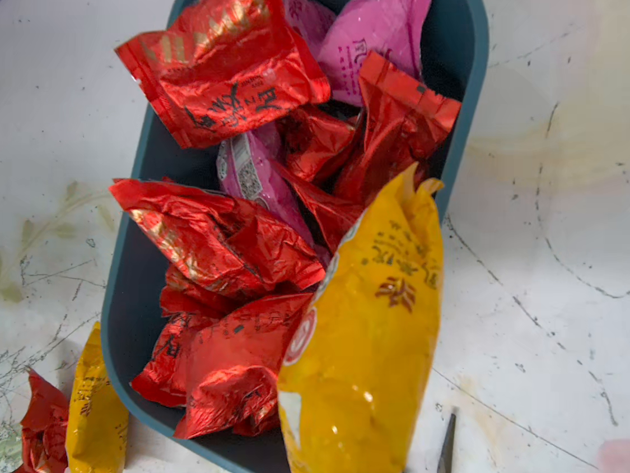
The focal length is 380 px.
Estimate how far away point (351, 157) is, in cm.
20.6
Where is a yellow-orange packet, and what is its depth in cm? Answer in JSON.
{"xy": [97, 431], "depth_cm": 24.1}
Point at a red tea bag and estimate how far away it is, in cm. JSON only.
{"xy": [224, 72], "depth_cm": 18.0}
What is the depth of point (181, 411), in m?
0.212
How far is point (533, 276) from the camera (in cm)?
21.4
